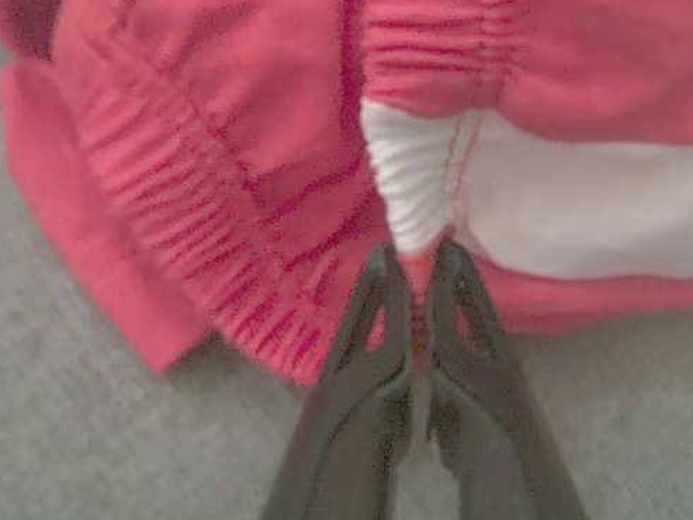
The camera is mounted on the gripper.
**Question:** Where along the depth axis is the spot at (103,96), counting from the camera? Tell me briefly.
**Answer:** It's roughly 0.100 m from the lens.

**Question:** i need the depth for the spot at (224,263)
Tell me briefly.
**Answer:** The depth is 0.110 m.

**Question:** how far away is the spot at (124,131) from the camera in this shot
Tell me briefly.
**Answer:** I'd say 0.101 m.

